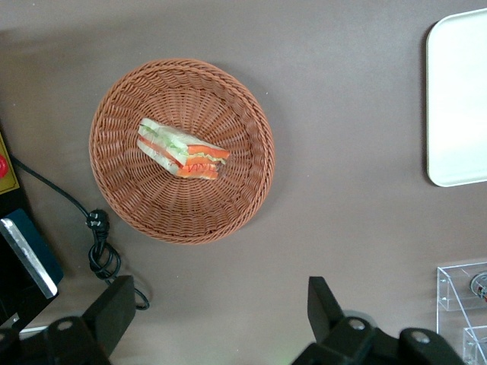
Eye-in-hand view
fingertips to the basket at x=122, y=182, forward component along the tool axis only?
A) 34.6 cm
B) 17.8 cm
A

How far to the left or right of where the gripper is pointing is the basket?
A) right: 19.7 cm
B) left: 19.7 cm
B

